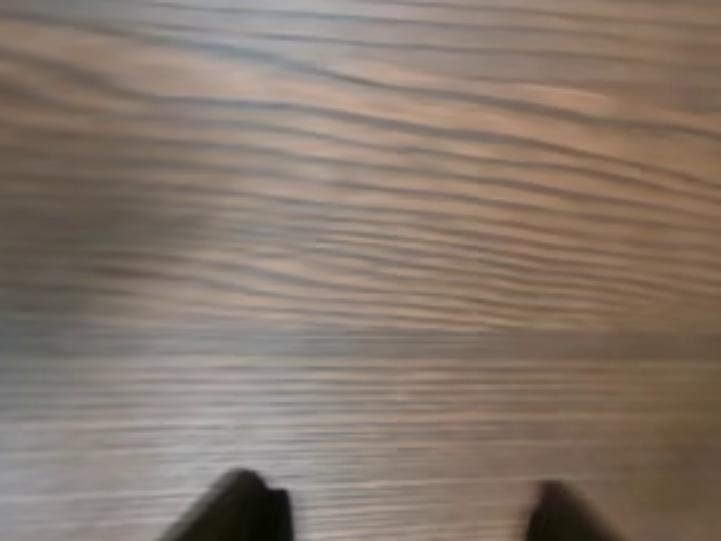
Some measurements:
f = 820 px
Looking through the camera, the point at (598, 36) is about 219 millimetres away.
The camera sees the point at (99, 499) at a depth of 227 millimetres.
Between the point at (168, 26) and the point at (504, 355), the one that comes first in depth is the point at (168, 26).
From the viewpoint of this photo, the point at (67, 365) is 209 millimetres away.
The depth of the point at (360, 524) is 258 millimetres.
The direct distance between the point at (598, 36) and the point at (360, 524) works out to 161 millimetres.
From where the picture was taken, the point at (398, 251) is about 225 millimetres away.
